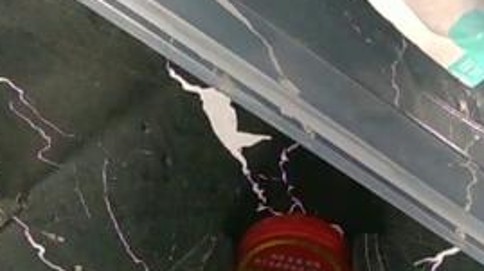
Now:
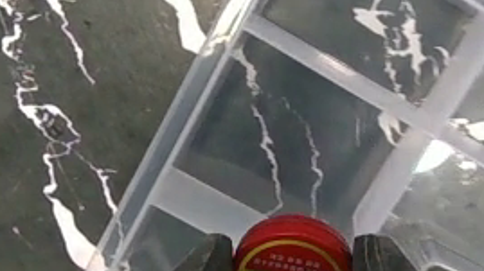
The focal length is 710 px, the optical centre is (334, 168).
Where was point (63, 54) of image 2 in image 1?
out of view
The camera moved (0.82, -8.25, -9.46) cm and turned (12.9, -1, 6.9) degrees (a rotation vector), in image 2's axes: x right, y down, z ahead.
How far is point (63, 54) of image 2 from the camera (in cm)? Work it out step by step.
In image 1: out of view, so can't triangulate
Depth by eye ≈ 19.0 cm
